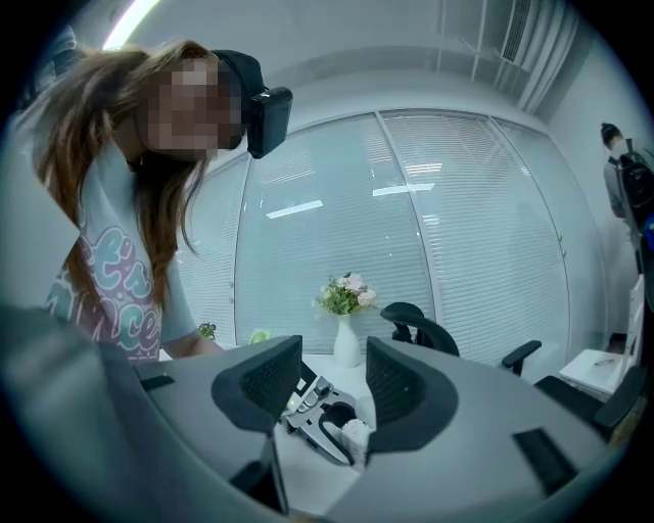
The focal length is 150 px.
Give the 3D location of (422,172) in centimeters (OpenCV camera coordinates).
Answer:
(51.8, -51.3, 72.1)

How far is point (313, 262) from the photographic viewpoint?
76.9 centimetres

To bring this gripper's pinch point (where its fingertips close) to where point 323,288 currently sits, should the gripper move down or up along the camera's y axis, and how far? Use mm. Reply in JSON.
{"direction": "down", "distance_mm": 54}

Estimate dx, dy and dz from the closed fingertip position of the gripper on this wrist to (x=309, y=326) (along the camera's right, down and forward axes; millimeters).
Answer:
(-96, 253, 604)

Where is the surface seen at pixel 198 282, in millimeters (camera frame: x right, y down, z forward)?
(-1030, 151, 990)

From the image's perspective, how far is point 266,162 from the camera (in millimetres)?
1043

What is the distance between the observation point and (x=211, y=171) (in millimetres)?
1287

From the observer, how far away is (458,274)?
58.5 cm

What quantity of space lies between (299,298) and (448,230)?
0.803m

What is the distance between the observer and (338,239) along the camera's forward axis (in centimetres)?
75.9

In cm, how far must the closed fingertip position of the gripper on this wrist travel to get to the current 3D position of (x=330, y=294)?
46.4

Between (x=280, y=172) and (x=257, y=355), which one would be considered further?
(x=280, y=172)

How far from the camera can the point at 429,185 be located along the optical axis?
27.45 inches

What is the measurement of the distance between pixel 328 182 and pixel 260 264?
624 mm

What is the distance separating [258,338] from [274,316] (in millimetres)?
196

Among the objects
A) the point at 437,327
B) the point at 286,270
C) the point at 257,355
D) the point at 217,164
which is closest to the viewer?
the point at 257,355

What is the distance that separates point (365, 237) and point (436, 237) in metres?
0.345

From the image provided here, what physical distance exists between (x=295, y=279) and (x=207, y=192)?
136.6cm

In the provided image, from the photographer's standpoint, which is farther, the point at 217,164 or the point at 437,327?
the point at 217,164

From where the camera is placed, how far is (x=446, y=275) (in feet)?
1.966

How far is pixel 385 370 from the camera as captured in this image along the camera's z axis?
7.0 centimetres

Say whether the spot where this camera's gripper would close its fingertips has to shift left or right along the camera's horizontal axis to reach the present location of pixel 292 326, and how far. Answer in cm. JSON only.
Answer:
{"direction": "left", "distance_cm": 18.2}

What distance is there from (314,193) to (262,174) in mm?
529

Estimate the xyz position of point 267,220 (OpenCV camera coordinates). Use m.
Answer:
(-0.394, -0.268, 0.904)

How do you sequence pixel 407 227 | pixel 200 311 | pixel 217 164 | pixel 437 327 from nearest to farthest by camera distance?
pixel 437 327 < pixel 407 227 < pixel 200 311 < pixel 217 164

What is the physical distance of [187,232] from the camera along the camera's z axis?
3.876ft
